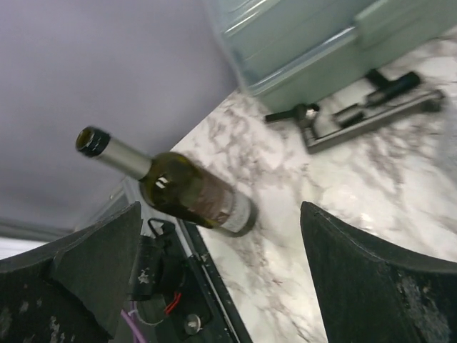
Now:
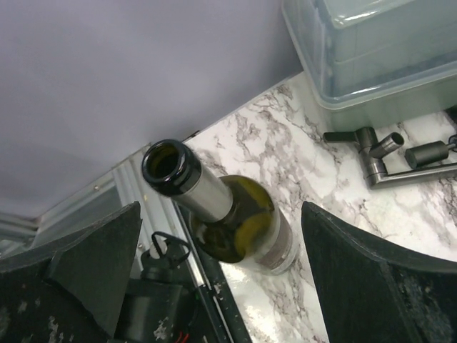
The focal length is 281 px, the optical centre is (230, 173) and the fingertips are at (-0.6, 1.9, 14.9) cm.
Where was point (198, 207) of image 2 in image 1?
[122, 166]
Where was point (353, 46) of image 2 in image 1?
[252, 45]
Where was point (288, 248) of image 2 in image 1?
[229, 205]
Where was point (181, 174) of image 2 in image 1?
[94, 141]
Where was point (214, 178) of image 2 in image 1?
[129, 146]
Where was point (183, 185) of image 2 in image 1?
[98, 148]
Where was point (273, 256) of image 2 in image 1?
[207, 208]
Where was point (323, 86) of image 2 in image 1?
[243, 78]
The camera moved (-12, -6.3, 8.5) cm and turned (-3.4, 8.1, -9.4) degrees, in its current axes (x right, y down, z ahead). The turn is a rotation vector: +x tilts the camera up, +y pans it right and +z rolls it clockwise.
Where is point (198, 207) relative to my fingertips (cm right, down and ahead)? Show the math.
Match in image 1: (122, 166)
Lens distortion: small
With the camera's turn undone = (122, 166) rotated by (3.4, -8.1, 9.4) degrees = (77, 126)
Shift in x = 77 − 198 = -121 px
Pixels from centre = 77 − 230 = -153 px
Depth = (focal length × move right − pixels from centre × move ahead) / shift = (281 × (-12) − (-153) × 8.5) / (-121) = (-3372 − (-1300.5)) / (-121) = -2071.5 / (-121) = 17.1 cm
Right of the camera = (x − centre x) × depth / focal length = (198 − 230) × 17.1 / 281 = -1.9 cm
Down from the camera = (y − centre y) × depth / focal length = (207 − 173) × 17.1 / 281 = 2.1 cm
From the fingertips = (right, down, depth) − fingertips = (-1.9, 2.1, 17.1) − (-0.6, 1.9, 14.9) = (-1.3, 0.2, 2.2) cm
Would closing now pinch that exact spot? maybe
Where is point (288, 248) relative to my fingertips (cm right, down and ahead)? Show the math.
Match in image 1: (229, 205)
Lens distortion: small
With the camera's turn undone = (229, 205) rotated by (3.4, -8.1, 9.4) degrees = (185, 185)
Shift in x = 185 − 288 = -103 px
Pixels from centre = 185 − 230 = -45 px
Depth = (focal length × move right − pixels from centre × move ahead) / shift = (281 × (-12) − (-45) × 8.5) / (-103) = (-3372 − (-382.5)) / (-103) = -2989.5 / (-103) = 29.0 cm
Right of the camera = (x − centre x) × depth / focal length = (288 − 230) × 29.0 / 281 = 6.0 cm
Down from the camera = (y − centre y) × depth / focal length = (248 − 173) × 29.0 / 281 = 7.7 cm
From the fingertips = (right, down, depth) − fingertips = (6.0, 7.7, 29.0) − (-0.6, 1.9, 14.9) = (6.6, 5.8, 14.1) cm
Would closing now pinch that exact spot? no
